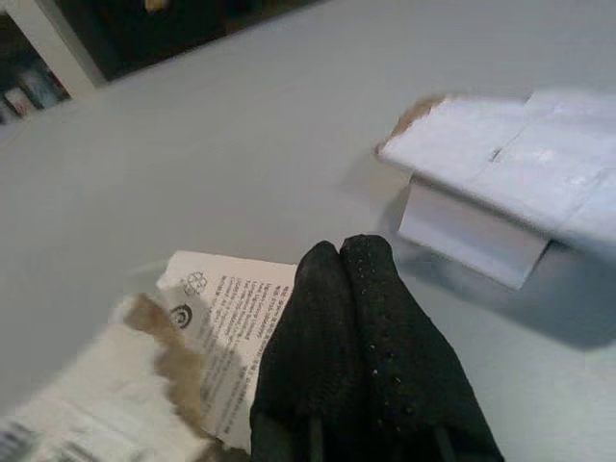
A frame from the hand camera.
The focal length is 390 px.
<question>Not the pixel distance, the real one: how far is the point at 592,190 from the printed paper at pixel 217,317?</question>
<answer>About 4 inches</answer>
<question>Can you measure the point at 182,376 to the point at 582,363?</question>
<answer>About 4 inches</answer>
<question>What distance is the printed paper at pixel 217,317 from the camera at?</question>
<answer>About 5 inches</answer>
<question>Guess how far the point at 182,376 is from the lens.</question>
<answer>About 4 inches</answer>
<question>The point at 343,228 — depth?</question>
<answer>About 6 inches</answer>
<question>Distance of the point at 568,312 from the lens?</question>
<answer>About 4 inches</answer>
